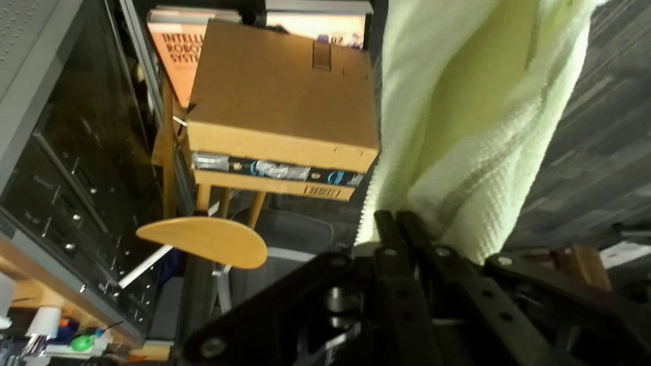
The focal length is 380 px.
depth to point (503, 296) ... 10 cm
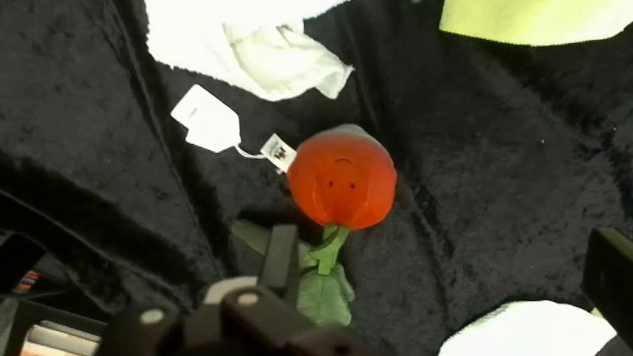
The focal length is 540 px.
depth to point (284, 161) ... 43 cm
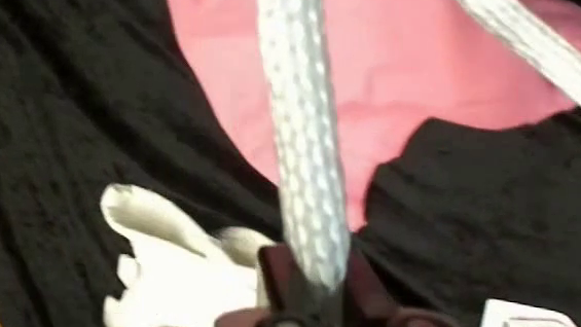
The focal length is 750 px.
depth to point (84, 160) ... 51 cm
